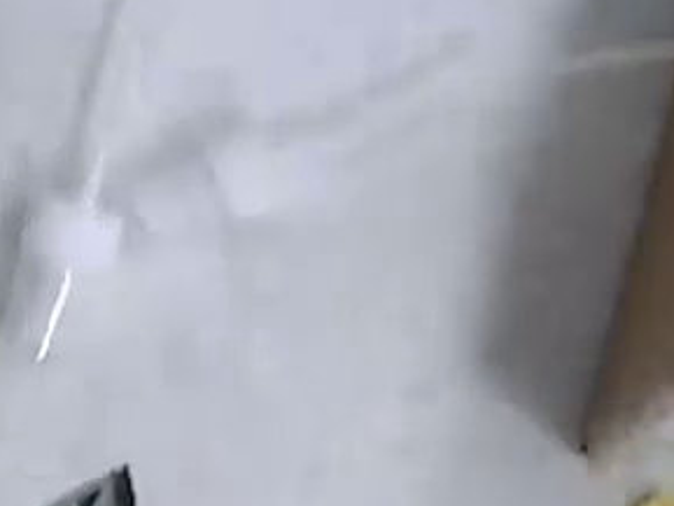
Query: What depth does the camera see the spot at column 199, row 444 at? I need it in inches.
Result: 10.7 in
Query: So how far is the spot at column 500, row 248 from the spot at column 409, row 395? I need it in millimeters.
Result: 46 mm
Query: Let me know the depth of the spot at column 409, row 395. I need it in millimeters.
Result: 280 mm
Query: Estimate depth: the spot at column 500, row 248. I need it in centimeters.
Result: 28.7 cm
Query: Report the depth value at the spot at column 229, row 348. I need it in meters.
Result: 0.275 m
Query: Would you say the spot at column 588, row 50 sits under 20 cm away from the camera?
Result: nope
